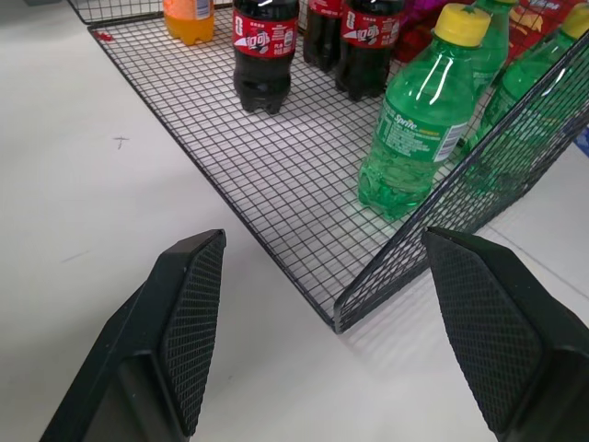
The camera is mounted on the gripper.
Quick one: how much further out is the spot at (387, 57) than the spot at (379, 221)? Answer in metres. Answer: 0.088 meters.
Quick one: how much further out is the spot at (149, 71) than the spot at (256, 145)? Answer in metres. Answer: 0.064 meters.
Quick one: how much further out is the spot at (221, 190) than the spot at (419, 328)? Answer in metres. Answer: 0.063 meters.
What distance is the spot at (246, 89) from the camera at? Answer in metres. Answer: 0.362 meters.
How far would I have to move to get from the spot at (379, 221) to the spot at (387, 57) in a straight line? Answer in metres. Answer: 0.204 meters.
